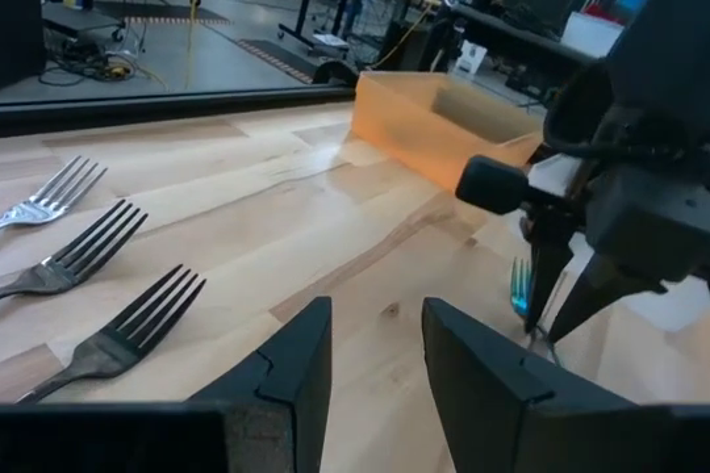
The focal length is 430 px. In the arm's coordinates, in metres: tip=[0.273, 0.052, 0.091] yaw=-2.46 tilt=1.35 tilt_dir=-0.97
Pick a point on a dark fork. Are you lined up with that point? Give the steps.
Dark fork: pixel (113, 350)
Going straight down, the gripper lands: below the picture
Error right in the picture ≈ -0.083 m
Error up in the picture ≈ 0.052 m
Picture right, in the arm's axes = (cos(yaw), sin(yaw)) = (cos(-2.46), sin(-2.46)) = (-0.777, -0.630)
Picture up, in the arm's axes = (-sin(yaw), cos(yaw)) = (0.630, -0.777)
Move = error right · picture right + error up · picture up = -0.083 · (-0.777, -0.630) + 0.052 · (0.630, -0.777) = (0.097, 0.012) m
Target = tip + move = (0.273, 0.052) + (0.097, 0.012) = (0.370, 0.064) m
Distance to move = √(0.097² + 0.012²) = 0.098 m
Lined up (within 0.02 m)? 0.098 ≥ 0.02, so no
